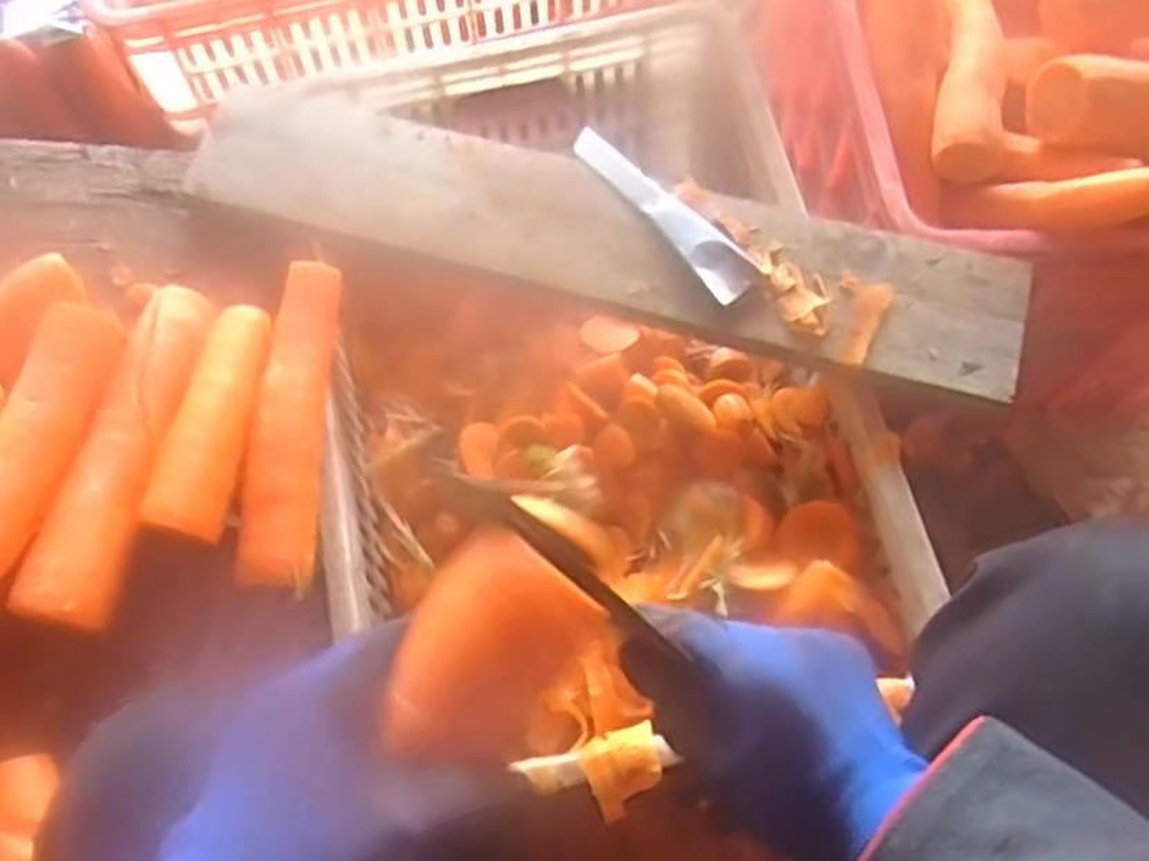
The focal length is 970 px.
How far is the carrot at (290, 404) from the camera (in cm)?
58.8
